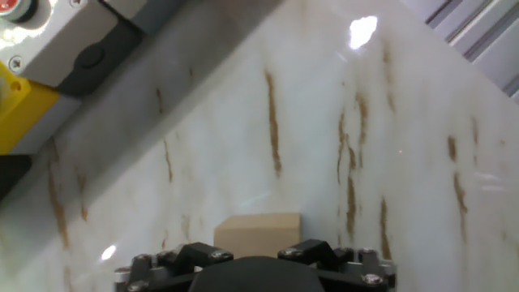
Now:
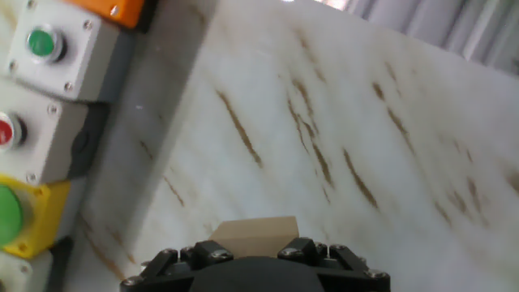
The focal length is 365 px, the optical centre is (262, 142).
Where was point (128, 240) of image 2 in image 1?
[91, 193]
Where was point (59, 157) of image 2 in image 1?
[59, 58]
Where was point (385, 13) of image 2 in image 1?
[494, 64]
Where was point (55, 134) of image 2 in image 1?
[66, 26]
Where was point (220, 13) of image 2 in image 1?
out of view
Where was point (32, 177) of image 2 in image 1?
[16, 63]
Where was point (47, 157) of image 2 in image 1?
[44, 48]
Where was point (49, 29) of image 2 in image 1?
out of view
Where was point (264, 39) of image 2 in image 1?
[344, 36]
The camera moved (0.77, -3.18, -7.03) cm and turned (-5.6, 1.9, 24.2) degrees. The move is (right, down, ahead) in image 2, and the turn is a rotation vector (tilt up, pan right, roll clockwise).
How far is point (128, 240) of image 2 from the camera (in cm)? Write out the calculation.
Match in image 1: (91, 193)
Lens distortion: small
Corrected for the turn = (91, 193) rotated by (5.6, -1.9, -24.2) degrees = (108, 226)
Shift in x = 108 - 128 = -20 px
Pixels from centre = 108 - 262 = -154 px
Depth = (focal length * move right - pixels from centre * move ahead) / shift = (365 * 0.77 - (-154) * (-7.03)) / (-20) = (281.05 - 1082.62) / (-20) = -801.57 / (-20) = 40.1 cm
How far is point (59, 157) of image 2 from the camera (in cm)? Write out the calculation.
Match in image 1: (59, 58)
Lens distortion: small
Corrected for the turn = (59, 58) rotated by (5.6, -1.9, -24.2) degrees = (15, 116)
Shift in x = 15 - 59 = -44 px
Pixels from centre = 15 - 262 = -247 px
Depth = (focal length * move right - pixels from centre * move ahead) / shift = (365 * 0.77 - (-247) * (-7.03)) / (-44) = (281.05 - 1736.41) / (-44) = -1455.36 / (-44) = 33.1 cm
